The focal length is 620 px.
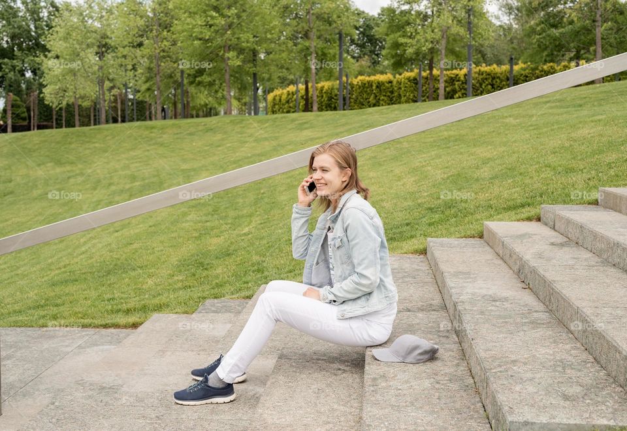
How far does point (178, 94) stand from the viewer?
39.2 m

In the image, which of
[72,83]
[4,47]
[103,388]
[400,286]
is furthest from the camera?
[4,47]

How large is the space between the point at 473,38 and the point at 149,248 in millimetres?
22644

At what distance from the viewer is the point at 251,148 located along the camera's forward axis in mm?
19453

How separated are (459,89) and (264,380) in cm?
3027

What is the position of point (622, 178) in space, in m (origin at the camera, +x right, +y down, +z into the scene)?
(3.52, -0.42, 7.07)

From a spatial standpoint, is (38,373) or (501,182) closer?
(38,373)

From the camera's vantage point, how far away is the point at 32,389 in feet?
13.6

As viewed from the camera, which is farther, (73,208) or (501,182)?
(73,208)

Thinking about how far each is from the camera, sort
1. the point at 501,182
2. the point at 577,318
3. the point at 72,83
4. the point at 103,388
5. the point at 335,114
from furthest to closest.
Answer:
the point at 72,83
the point at 335,114
the point at 501,182
the point at 103,388
the point at 577,318

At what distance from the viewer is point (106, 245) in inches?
424

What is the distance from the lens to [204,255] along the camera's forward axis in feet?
29.0

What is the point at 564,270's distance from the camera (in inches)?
147

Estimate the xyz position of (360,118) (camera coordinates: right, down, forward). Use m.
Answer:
(1.58, -3.23, 20.75)

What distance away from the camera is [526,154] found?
32.2 ft

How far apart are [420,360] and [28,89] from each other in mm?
54341

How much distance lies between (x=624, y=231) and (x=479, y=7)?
970 inches

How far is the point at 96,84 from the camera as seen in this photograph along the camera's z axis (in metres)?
37.8

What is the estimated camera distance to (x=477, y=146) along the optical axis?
11727 millimetres

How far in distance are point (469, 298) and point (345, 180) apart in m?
1.06

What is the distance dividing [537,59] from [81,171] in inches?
802

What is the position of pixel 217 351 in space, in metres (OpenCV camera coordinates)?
(-0.68, 0.96, 4.39)
